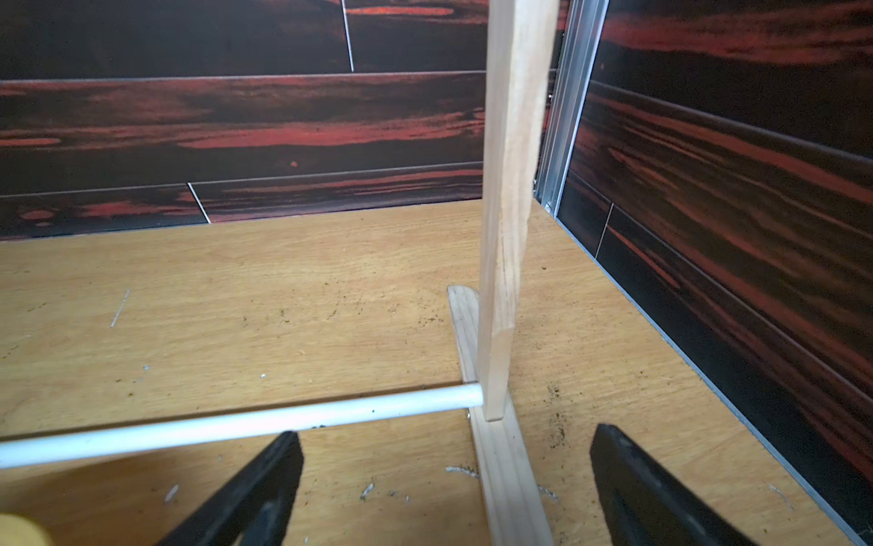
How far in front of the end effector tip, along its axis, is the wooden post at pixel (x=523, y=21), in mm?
39

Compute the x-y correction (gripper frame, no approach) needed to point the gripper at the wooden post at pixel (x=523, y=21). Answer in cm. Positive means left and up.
-2.1, 10.7

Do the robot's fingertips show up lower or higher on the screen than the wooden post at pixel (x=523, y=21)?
lower

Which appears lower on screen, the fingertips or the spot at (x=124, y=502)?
the spot at (x=124, y=502)

